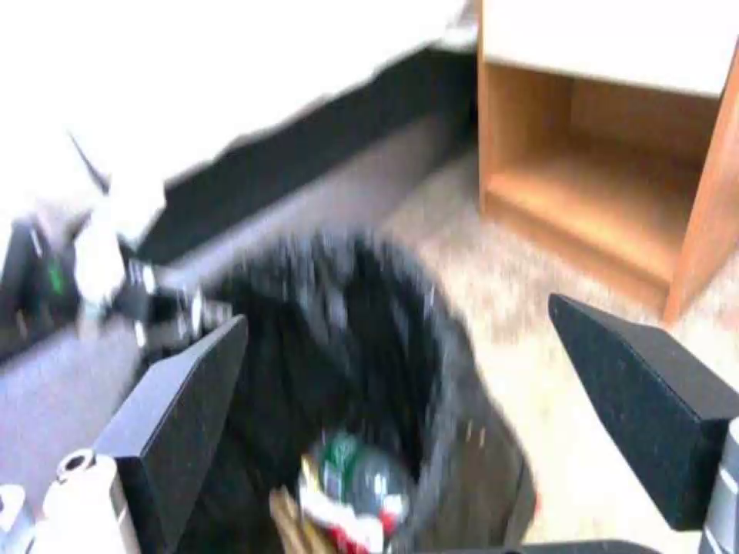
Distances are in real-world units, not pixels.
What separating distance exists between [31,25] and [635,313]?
0.857 metres

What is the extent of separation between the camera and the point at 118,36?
43.1 centimetres

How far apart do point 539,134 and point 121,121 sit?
0.796 meters

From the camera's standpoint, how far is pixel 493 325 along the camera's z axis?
66.0 centimetres

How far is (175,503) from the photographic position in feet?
0.269

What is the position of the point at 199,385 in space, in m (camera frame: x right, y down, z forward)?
(-0.041, 0.021, 0.093)

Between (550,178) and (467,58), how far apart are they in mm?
261

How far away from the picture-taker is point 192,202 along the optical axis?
1.888 feet

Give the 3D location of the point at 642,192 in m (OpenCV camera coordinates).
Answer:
(0.513, -0.112, 0.707)

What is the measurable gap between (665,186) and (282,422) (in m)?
0.747

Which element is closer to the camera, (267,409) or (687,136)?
(267,409)

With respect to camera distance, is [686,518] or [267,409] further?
[267,409]

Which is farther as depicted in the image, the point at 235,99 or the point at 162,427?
the point at 235,99

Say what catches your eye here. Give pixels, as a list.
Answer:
- garbage (355,493)

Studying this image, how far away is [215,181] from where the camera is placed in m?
0.586

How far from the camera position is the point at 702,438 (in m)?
0.073

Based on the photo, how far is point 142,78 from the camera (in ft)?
1.471

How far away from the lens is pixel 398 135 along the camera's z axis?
862mm
